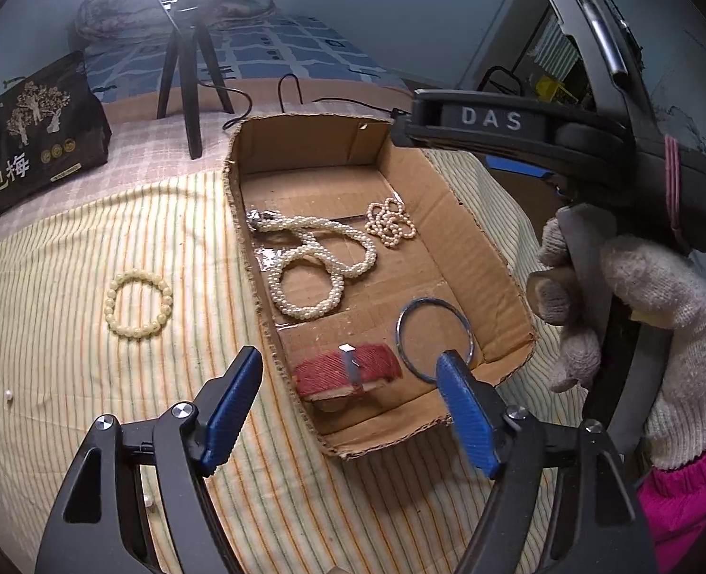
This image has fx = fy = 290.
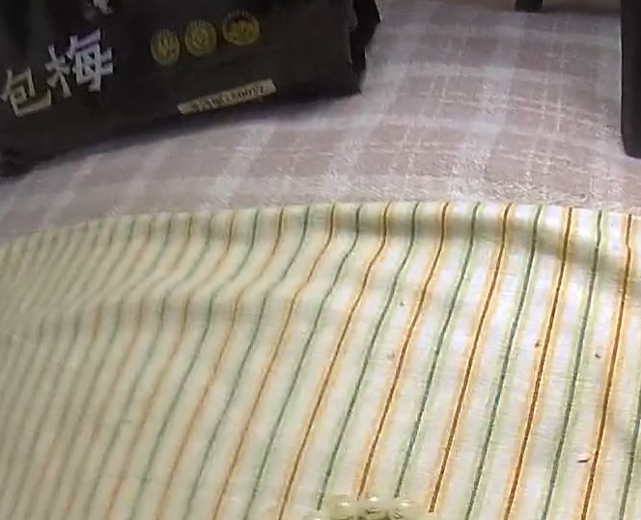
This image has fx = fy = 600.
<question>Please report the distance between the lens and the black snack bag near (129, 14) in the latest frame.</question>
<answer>approximately 24.5 cm</answer>
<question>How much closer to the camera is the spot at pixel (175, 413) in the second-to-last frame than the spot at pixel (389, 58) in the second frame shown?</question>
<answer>20.6 cm</answer>
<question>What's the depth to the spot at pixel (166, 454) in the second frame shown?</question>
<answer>approximately 16.5 cm</answer>
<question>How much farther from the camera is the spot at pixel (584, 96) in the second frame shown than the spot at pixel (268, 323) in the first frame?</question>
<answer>8.2 cm</answer>
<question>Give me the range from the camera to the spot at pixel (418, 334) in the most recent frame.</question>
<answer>approximately 16.4 cm</answer>
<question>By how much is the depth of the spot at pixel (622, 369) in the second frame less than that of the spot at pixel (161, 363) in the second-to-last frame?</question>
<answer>2.4 cm</answer>
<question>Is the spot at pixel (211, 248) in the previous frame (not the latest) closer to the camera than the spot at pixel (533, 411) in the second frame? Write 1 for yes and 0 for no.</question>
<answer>0</answer>
